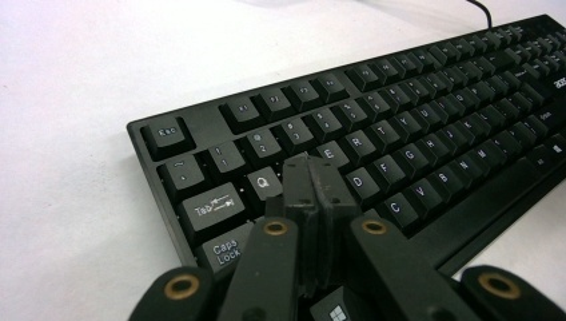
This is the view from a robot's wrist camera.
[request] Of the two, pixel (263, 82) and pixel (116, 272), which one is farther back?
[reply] pixel (263, 82)
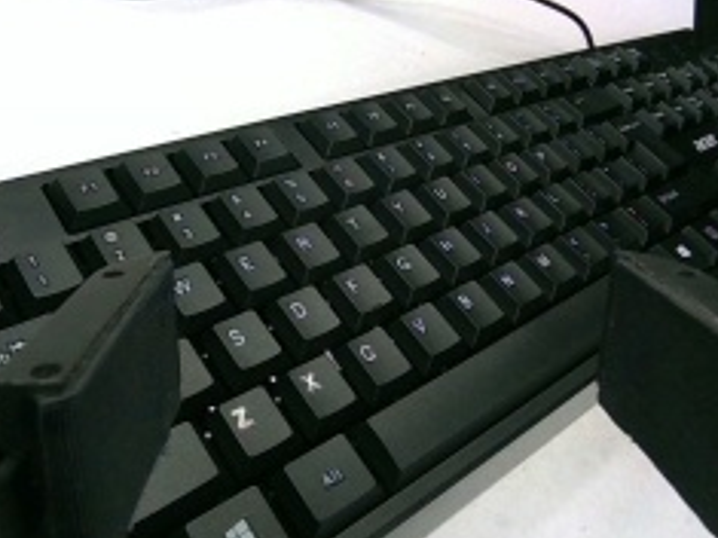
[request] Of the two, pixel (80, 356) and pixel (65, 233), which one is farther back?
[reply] pixel (65, 233)
